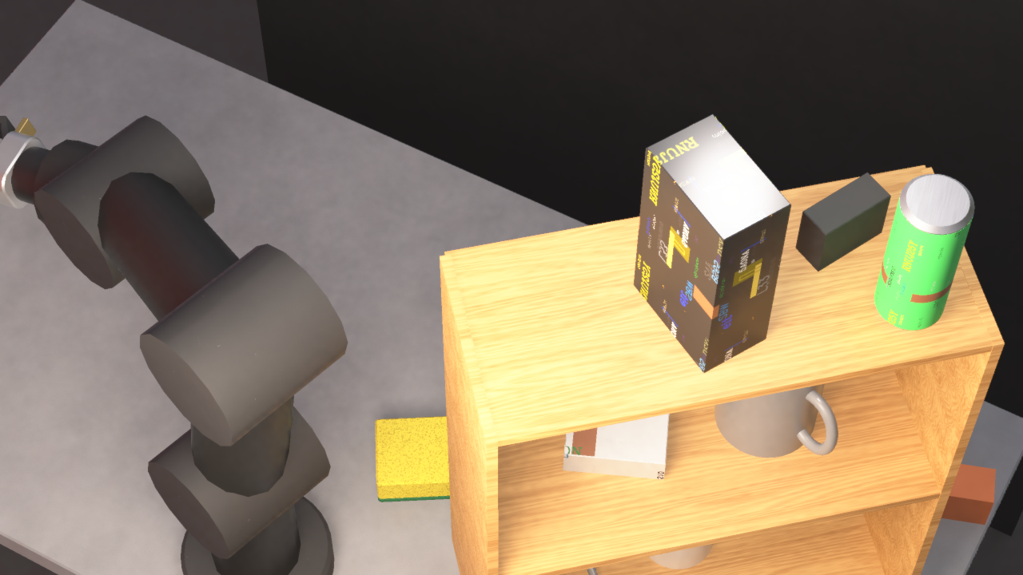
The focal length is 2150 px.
estimated 3D distance, the spot at pixel (442, 459) to the can seen at (923, 251): 2.2 feet
the can seen at (923, 251) z-depth: 5.0 feet
the box seen at (709, 242)-the spot at pixel (761, 538) closer to camera: the box seen at (709, 242)
lens-to-spot at pixel (853, 526) distance: 6.7 feet
the spot at pixel (140, 356) z-depth: 7.1 feet
